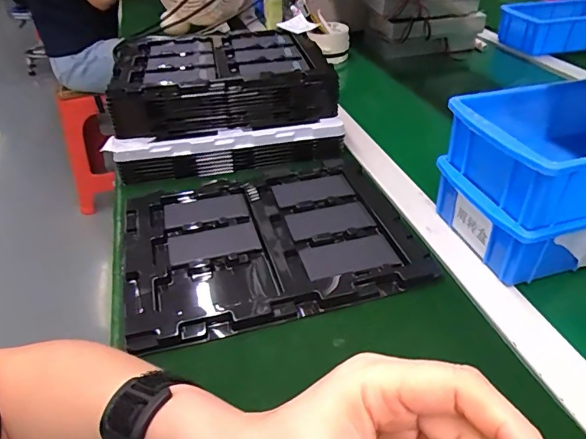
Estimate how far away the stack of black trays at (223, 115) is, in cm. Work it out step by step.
Edges: (108, 113), (339, 90)
Actual size ≈ 31.6 cm
Apparent size = sqrt((339 - 108)^2 + (113 - 90)^2) = 232 px
Focal length ≈ 450 px
Distance from the camera = focal length * actual size / apparent size = 450 * 31.6 / 232 = 61.3 cm
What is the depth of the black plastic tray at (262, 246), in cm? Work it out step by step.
Edges: (123, 328), (437, 263)
Actual size ≈ 32.9 cm
Apparent size = sqrt((437 - 123)^2 + (328 - 263)^2) = 321 px
Distance from the camera = focal length * actual size / apparent size = 450 * 32.9 / 321 = 46.1 cm
